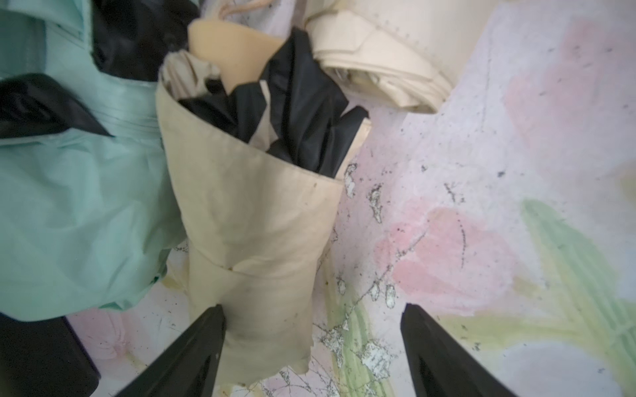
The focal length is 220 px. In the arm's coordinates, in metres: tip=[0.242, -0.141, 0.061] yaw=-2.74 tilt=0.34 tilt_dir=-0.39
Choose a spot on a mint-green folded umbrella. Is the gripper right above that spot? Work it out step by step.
Mint-green folded umbrella: pixel (86, 205)
Spot straight below the gripper: (332, 260)
Error right in the picture ≈ -0.088 m
Error up in the picture ≈ 0.047 m
Picture right, in the arm's axes = (cos(yaw), sin(yaw)) = (cos(-2.74), sin(-2.74)) = (-0.920, -0.391)
Picture up, in the arm's axes = (-sin(yaw), cos(yaw)) = (0.391, -0.920)
Move = error right · picture right + error up · picture up = -0.088 · (-0.920, -0.391) + 0.047 · (0.391, -0.920) = (0.099, -0.009) m
Goal = tip + move = (0.242, -0.141) + (0.099, -0.009) = (0.341, -0.150) m
Length of the move = √(0.099² + (-0.009)²) = 0.099 m
Lined up (within 0.02 m)? 0.099 ≥ 0.02, so no
